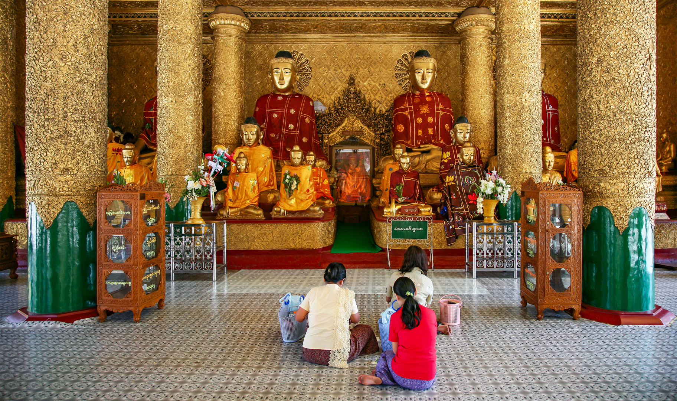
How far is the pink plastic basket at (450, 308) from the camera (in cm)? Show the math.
Edges: (450, 294), (450, 325)
True size ≈ 25.9 cm
Size in pixels = 325 − 294 = 31 px
Focal length ≈ 400 px
Distance from the camera = focal length × true size ÷ size in pixels = 400 × 25.9 ÷ 31 = 334.2 cm
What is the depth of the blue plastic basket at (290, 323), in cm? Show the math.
Edges: (284, 302), (284, 342)
True size ≈ 29.3 cm
Size in pixels = 342 − 302 = 40 px
Distance from the camera = focal length × true size ÷ size in pixels = 400 × 29.3 ÷ 40 = 293.0 cm
